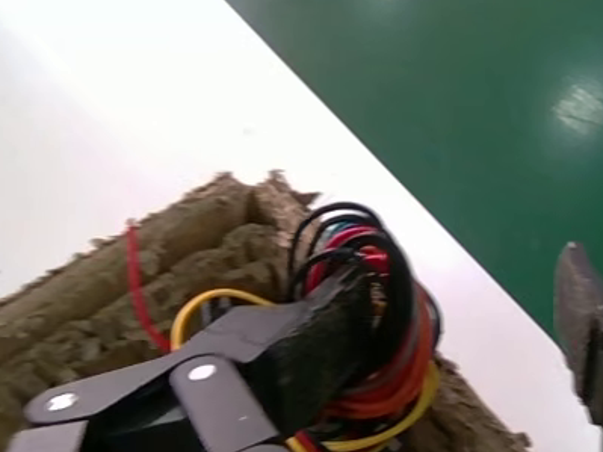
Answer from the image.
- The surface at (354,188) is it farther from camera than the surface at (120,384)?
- Yes.
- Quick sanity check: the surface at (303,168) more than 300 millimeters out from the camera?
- Yes.
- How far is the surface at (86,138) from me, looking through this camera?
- 577 millimeters.
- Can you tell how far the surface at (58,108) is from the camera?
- 602 millimeters.
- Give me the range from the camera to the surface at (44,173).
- 565 millimeters.
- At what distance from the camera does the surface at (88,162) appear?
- 563 millimeters.
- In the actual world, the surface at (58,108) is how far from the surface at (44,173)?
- 69 millimeters.
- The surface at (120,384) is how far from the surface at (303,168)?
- 415 millimeters.
